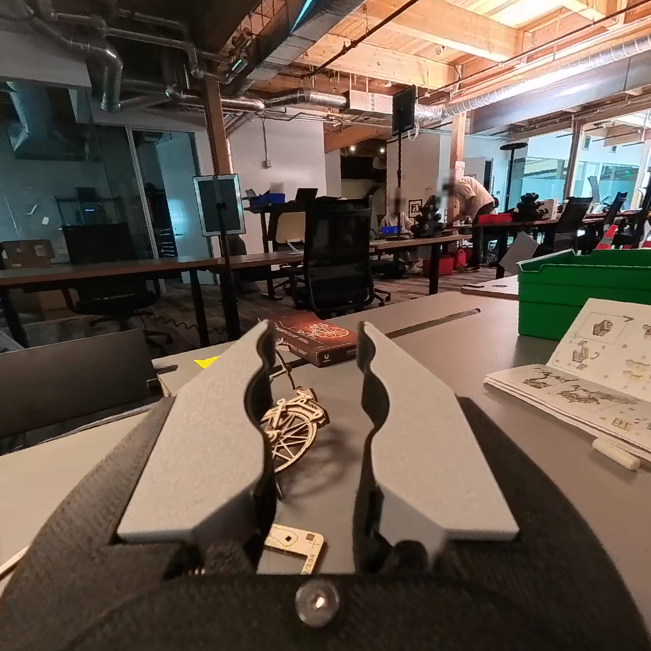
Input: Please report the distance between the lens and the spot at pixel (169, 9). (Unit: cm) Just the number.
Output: 421.9
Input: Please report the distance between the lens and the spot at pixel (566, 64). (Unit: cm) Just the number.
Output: 531.7
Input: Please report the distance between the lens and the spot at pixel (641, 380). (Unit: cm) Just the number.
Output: 32.2
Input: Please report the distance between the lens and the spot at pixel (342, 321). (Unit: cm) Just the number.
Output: 66.4
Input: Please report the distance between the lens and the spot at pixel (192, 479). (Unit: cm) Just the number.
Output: 6.9
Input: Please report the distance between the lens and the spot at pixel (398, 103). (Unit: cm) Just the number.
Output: 334.0
